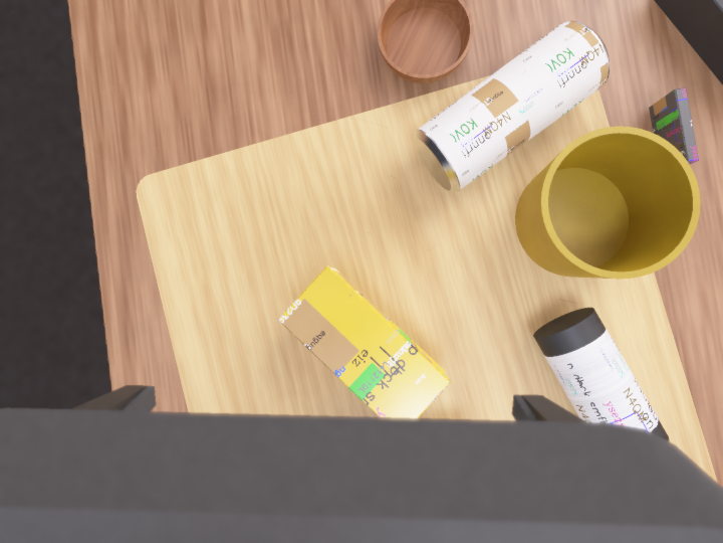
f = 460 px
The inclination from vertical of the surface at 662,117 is 0 deg.
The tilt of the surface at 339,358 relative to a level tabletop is 0 deg.
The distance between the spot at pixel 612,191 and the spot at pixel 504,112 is 0.112 metres.
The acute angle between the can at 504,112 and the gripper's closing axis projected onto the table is 37 deg.
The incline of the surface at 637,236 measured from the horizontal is 87 deg.
